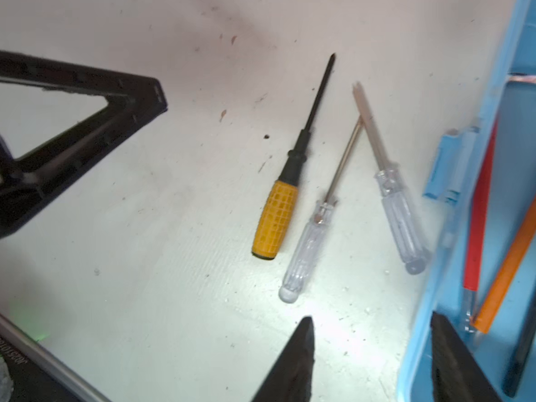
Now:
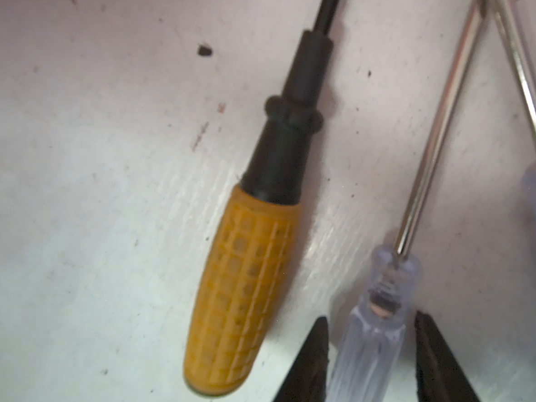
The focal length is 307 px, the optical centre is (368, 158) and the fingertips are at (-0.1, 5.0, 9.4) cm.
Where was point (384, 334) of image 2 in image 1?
[319, 230]
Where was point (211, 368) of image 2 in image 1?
[264, 244]
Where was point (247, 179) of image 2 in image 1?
[280, 176]
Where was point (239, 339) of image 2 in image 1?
[274, 233]
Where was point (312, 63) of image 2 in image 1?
[303, 139]
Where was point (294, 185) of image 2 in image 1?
[296, 179]
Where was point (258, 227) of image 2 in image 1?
[283, 191]
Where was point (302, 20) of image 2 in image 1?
[300, 126]
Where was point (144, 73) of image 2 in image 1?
[242, 144]
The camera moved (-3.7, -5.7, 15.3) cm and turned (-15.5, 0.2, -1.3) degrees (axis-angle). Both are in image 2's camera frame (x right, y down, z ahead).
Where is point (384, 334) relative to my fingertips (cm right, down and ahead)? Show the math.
Match in image 1: (319, 230)
Lens distortion: small
With the camera's turn undone = (319, 230) rotated by (15.5, -0.2, 1.3) degrees = (318, 145)
Disparity in y = 145 - 334 = -189 px
Pixels from centre = 145 - 158 = -13 px
Depth = (focal length * move down - pixels from centre * move ahead) / disparity = (307 * (-5.7) - (-13) * 15.3) / (-189) = (-1749.9 - (-198.9)) / (-189) = -1551 / (-189) = 8.2 cm
Right of the camera ≈ 0.5 cm
Down from the camera ≈ 4.4 cm
Offset = (right, down, depth) - fingertips = (0.5, 4.4, 8.2) - (-0.1, 5.0, 9.4) = (0.6, -0.6, -1.2) cm
Between the fingers? maybe
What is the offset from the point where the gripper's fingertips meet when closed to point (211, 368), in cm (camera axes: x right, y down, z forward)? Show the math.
Match in image 1: (264, 244)
Lens distortion: small
With the camera's turn undone = (264, 244) rotated by (15.5, -0.2, 1.3) degrees = (266, 157)
Disparity in y = 157 - 368 = -211 px
Pixels from centre = 157 - 158 = -1 px
Depth = (focal length * move down - pixels from centre * move ahead) / disparity = (307 * (-5.7) - (-1) * 15.3) / (-211) = (-1749.9 - (-15.3)) / (-211) = -1734.6 / (-211) = 8.2 cm
Right of the camera ≈ -4.2 cm
Down from the camera ≈ 5.3 cm
Offset = (right, down, depth) - fingertips = (-4.2, 5.3, 8.2) - (-0.1, 5.0, 9.4) = (-4.1, 0.3, -1.2) cm
Between the fingers? maybe
